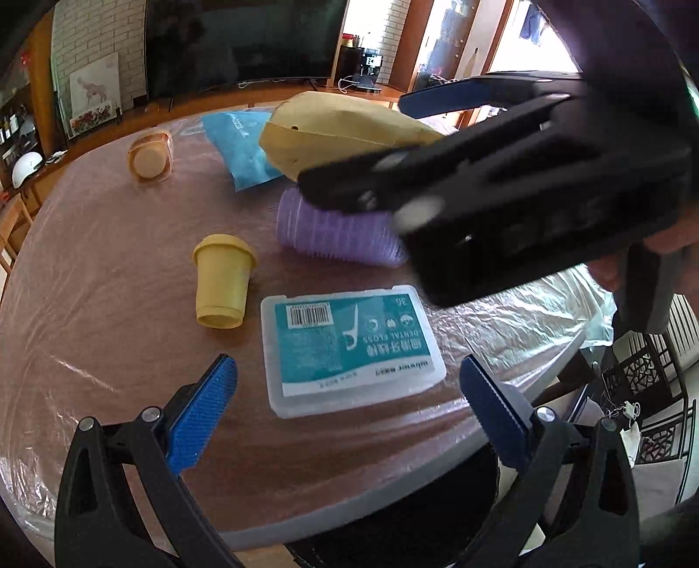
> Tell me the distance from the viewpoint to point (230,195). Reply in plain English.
Somewhere near 0.19 meters.
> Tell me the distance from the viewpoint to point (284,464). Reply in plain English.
Somewhere near 0.10 meters.
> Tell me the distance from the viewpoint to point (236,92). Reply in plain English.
Somewhere near 1.23 meters.
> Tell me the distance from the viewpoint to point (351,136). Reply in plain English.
Somewhere near 0.10 meters.
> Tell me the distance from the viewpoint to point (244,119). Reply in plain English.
Somewhere near 0.18 meters.
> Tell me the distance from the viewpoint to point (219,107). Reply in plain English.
Somewhere near 1.12 meters.
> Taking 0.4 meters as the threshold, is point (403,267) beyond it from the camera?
no
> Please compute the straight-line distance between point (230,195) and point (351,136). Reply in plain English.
Looks like 0.14 meters.
